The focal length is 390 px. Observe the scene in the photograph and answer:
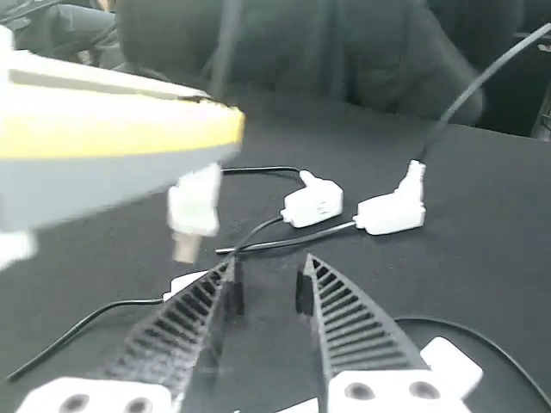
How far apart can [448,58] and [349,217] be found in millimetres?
257

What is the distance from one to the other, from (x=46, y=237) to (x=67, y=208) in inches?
13.72

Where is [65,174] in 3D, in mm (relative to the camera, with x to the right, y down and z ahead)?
(-38, -5, 73)

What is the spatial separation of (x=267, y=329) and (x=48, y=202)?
0.226 metres

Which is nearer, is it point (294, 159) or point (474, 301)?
point (474, 301)

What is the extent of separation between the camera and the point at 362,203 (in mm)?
347

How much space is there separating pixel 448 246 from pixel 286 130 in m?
0.221

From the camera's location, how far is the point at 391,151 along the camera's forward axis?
40.3cm

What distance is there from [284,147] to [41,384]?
30.0 cm

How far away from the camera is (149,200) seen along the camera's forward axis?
15.60 inches

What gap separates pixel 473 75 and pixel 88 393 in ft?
1.779

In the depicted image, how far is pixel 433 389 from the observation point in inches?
3.01

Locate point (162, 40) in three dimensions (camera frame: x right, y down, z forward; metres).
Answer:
(-0.191, -0.284, 0.694)

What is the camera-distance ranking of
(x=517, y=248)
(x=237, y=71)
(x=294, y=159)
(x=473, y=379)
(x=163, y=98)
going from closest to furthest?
(x=163, y=98) < (x=473, y=379) < (x=517, y=248) < (x=294, y=159) < (x=237, y=71)

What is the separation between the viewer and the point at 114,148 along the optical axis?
0.248ft

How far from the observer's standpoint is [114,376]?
0.260 feet

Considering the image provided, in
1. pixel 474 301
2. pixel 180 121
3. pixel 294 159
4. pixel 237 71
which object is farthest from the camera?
pixel 237 71

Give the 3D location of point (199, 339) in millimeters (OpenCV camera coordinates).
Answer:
(-17, 32, 91)

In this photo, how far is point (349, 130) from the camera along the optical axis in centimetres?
43.8

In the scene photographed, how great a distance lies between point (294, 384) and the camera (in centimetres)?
25.1

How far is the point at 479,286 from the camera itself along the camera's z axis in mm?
282

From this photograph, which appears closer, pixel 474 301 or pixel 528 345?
pixel 528 345

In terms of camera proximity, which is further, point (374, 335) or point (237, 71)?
point (237, 71)
